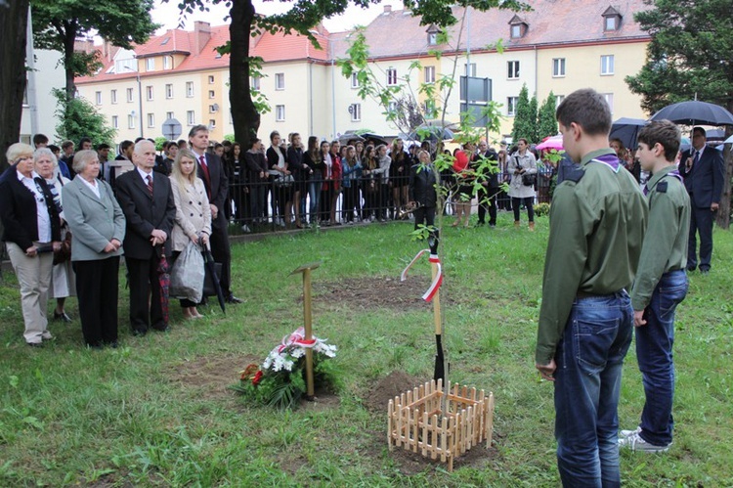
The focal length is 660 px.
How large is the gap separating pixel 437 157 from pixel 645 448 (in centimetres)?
233

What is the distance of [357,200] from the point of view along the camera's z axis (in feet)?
51.6

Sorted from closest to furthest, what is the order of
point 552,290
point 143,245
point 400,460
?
point 552,290, point 400,460, point 143,245

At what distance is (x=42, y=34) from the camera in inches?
1178

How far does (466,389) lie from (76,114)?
28.0 metres

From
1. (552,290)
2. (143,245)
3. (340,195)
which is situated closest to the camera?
(552,290)

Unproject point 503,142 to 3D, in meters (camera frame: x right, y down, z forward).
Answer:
(4.24, -3.14, 20.41)

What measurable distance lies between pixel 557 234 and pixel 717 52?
32.1 m

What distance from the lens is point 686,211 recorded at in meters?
4.10

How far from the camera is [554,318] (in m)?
2.96

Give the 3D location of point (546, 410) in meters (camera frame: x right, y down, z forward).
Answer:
(1.35, 1.25, 4.95)

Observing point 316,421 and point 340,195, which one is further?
point 340,195

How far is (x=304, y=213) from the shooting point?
14594mm

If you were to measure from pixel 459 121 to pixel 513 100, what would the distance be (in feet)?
170

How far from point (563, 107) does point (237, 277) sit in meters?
7.32

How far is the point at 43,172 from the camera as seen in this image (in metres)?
6.80

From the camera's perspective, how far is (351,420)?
15.8 ft

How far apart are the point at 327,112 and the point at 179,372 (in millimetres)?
59649

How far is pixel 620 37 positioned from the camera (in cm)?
4941

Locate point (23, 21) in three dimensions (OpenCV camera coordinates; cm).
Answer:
(-422, -275, 814)

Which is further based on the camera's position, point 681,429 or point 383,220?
point 383,220

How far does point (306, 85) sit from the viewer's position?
6159 centimetres

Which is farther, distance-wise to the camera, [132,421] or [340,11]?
[340,11]
